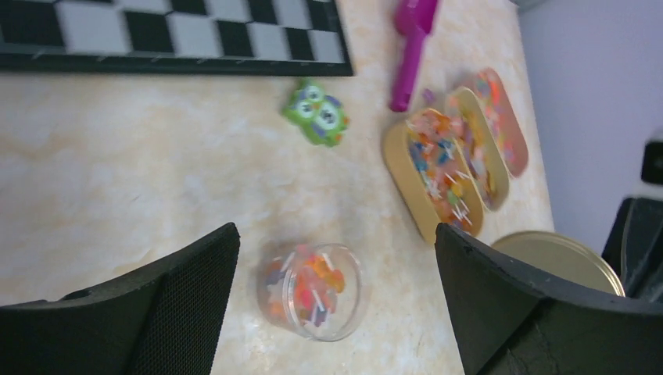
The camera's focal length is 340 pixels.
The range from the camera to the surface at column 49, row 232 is 8.9 inches.
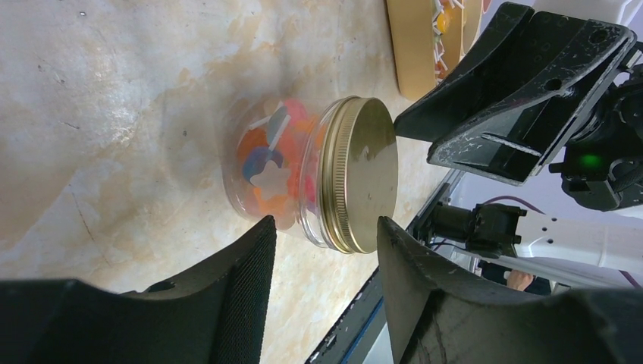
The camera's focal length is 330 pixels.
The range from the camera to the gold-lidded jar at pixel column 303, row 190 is 6.0 inches.
